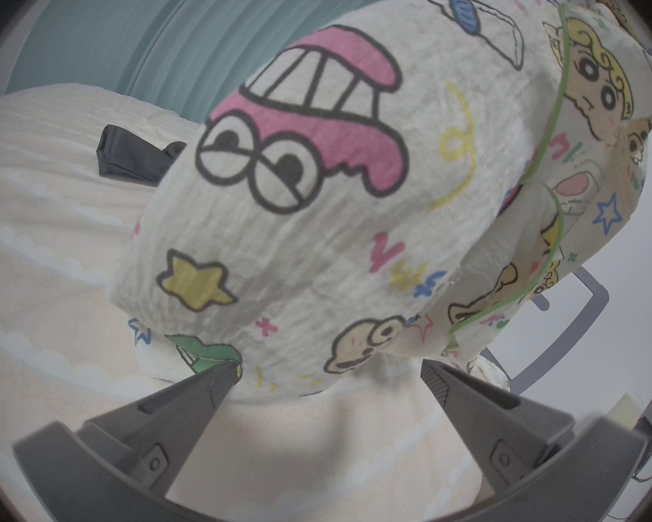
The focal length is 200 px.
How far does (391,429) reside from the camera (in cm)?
14.4

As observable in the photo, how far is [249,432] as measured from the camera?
0.092 m

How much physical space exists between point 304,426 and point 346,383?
63 millimetres

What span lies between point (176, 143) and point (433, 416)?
1.886 feet

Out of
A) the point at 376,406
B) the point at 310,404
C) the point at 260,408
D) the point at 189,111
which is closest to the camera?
the point at 260,408

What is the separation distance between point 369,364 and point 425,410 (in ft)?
0.321

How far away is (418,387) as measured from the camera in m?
0.216

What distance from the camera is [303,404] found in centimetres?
12.9

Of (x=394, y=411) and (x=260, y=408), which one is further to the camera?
(x=394, y=411)

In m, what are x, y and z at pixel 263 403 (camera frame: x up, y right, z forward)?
(-0.098, -0.043, 0.114)

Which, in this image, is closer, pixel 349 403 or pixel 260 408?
pixel 260 408

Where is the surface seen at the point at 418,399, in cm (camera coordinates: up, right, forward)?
(-17.1, 11.4, 19.7)

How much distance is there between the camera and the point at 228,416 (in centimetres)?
9.4

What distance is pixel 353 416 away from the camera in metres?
0.141

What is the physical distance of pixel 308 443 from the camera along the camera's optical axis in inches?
4.11

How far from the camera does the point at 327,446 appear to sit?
10.8 cm

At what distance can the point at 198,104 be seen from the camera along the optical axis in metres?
0.904

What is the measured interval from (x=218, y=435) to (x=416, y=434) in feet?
0.624

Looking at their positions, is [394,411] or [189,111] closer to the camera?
[394,411]

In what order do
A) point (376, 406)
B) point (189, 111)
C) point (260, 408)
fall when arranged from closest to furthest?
point (260, 408) < point (376, 406) < point (189, 111)

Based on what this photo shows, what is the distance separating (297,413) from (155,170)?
35.3 centimetres

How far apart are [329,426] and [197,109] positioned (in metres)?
1.579

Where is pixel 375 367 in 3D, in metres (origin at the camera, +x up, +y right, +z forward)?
(-0.124, 0.057, 0.207)
